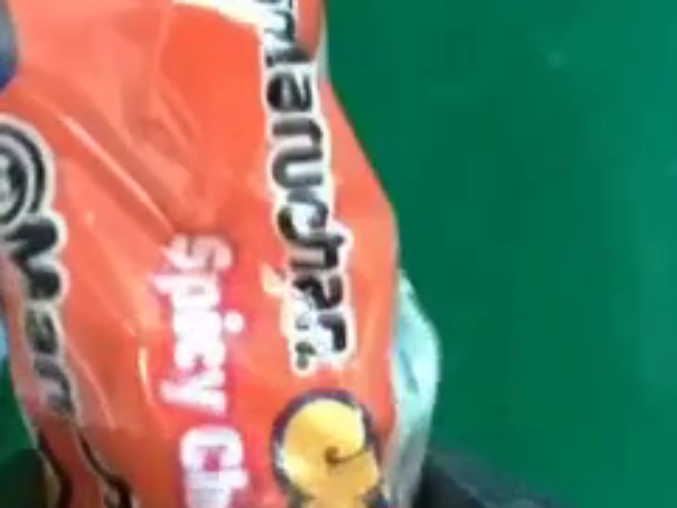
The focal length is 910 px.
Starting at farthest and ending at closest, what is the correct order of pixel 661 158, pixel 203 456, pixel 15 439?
pixel 15 439
pixel 661 158
pixel 203 456

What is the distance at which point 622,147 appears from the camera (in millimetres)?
156

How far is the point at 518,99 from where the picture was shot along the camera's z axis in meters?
0.162

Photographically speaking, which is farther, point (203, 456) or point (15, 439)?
point (15, 439)

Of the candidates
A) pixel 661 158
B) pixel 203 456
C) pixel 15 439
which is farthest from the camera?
pixel 15 439

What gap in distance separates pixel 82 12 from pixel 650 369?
0.355ft

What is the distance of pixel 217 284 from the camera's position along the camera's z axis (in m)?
0.078

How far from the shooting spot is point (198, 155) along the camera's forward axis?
78 mm

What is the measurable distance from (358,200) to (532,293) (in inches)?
3.27

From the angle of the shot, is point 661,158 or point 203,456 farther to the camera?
point 661,158

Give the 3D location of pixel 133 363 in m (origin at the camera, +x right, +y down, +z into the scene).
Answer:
(-0.017, 0.009, 0.076)

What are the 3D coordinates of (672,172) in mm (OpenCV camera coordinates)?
(50, -12, 153)

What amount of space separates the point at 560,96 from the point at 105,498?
0.354 ft

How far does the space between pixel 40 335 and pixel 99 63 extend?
0.079ft

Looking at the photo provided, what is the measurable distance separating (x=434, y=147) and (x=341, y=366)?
9.3 cm

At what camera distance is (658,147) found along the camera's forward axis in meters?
0.154

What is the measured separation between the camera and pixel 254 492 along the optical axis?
7.7cm

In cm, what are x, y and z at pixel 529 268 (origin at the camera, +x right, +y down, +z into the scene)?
(3.0, 0.3, 15.9)

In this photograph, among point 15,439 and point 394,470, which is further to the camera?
point 15,439

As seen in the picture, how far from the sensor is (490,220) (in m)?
0.162

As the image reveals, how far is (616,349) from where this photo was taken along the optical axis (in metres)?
0.153

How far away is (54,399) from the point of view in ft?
0.262
